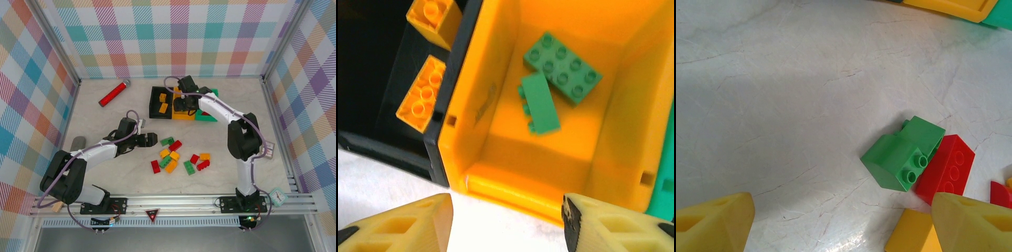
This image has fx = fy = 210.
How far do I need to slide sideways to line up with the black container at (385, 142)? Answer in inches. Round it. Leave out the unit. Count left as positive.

4

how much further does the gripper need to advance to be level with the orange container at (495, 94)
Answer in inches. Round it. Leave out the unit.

4

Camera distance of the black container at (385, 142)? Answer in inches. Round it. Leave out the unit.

7

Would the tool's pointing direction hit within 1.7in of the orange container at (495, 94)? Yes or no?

yes

